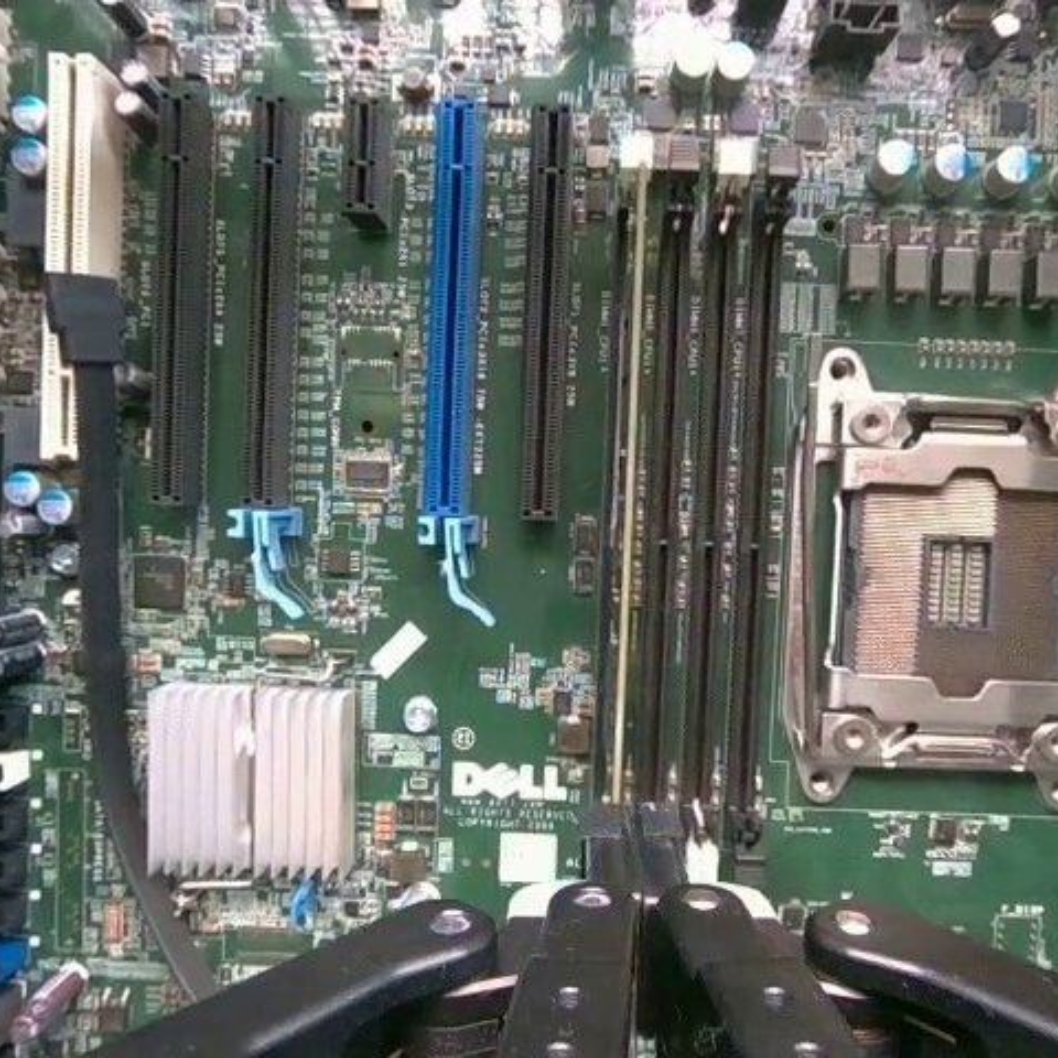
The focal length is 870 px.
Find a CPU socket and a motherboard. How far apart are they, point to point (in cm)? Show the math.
CPU socket: at (953, 556), depth ≈ 19.7 cm
Motherboard: at (631, 417), depth ≈ 17.6 cm
Offset across the image ≈ 8.0 cm
Depth offset = 19.7 - 17.6 = 2.1 cm
Straight-line distance = sqrt(offset across the image^2 + depth offset^2) = sqrt(8.0^2 + 2.1^2) = 8.3 cm
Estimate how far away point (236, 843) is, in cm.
19.3
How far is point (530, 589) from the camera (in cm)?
20.0
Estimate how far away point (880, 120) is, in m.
0.20
